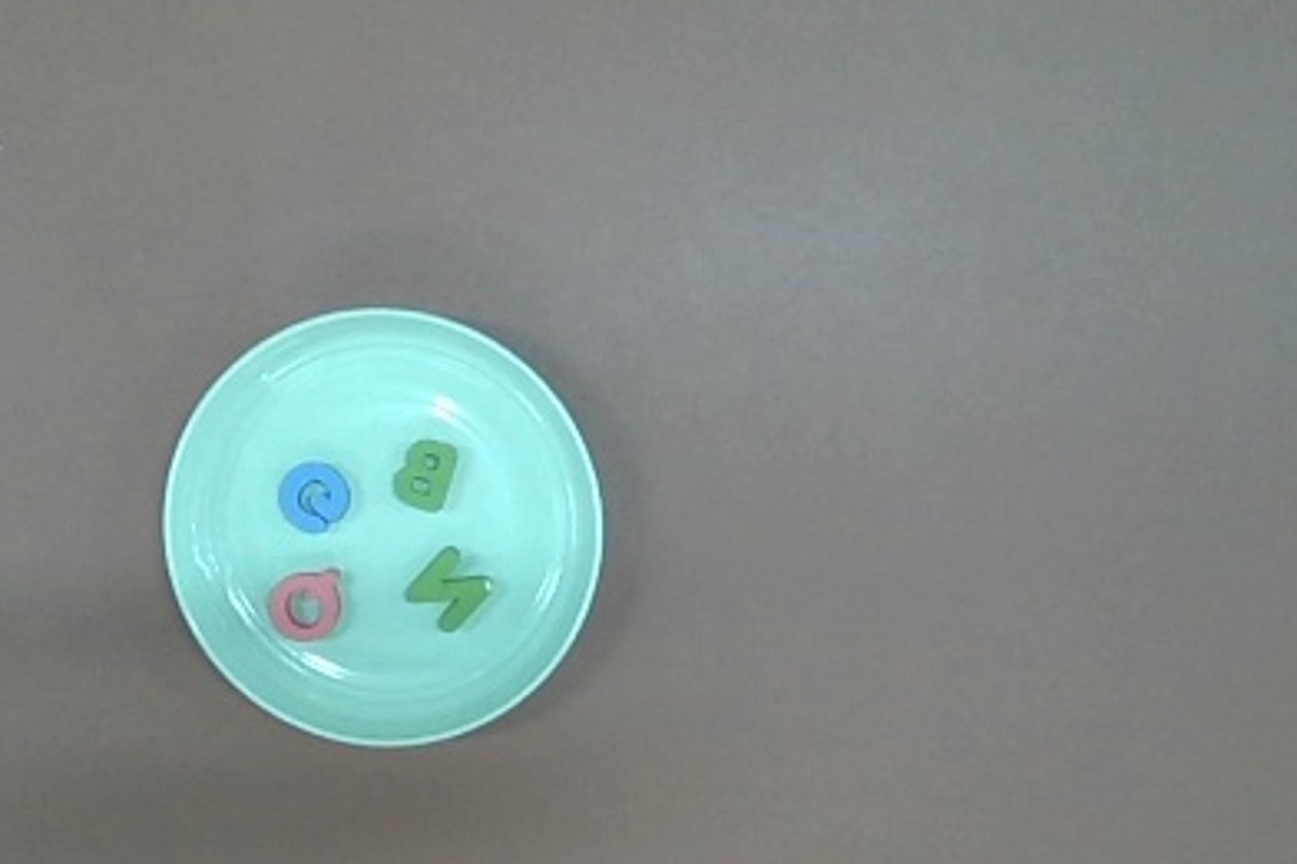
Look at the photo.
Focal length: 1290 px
Query: Quick check: the green plate at (382, 494) wider than 84 mm?
Result: yes
Query: how far away is the green plate at (382, 494) from the camera in this shot
Give it in mm.
Result: 594 mm
